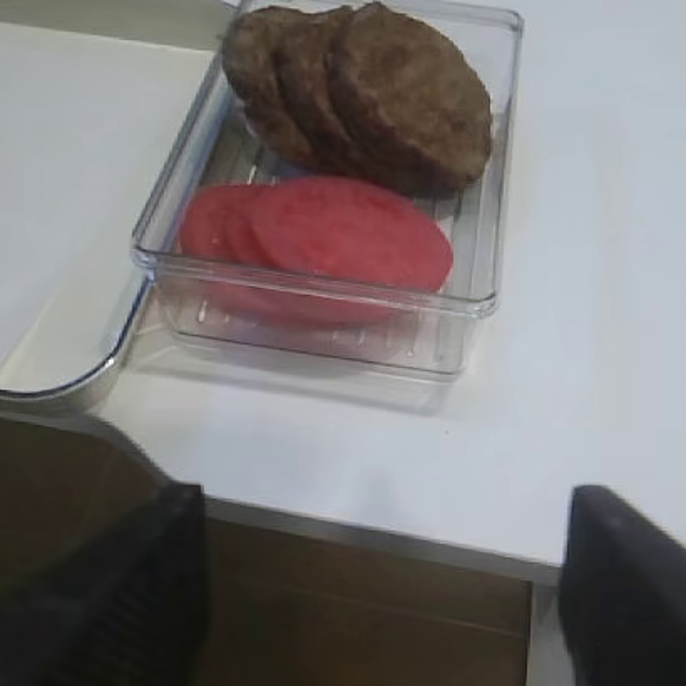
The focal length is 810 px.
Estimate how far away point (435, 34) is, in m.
0.392
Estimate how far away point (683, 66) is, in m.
0.462
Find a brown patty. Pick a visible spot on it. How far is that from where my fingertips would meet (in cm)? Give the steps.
Where the fingertips would meet: at (387, 543), depth ≈ 12.2 cm
Brown patty: at (410, 99), depth ≈ 36.5 cm
Ahead = object depth - fingertip depth = 36.5 - 12.2 = 24.3 cm
Right of the fingertips ≈ 0.9 cm
Down from the fingertips ≈ -14.8 cm
Distance = √(ahead² + right² + down²) = √(24.3² + 0.9² + (-14.8)²) = 28.5 cm
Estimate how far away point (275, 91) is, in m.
0.349
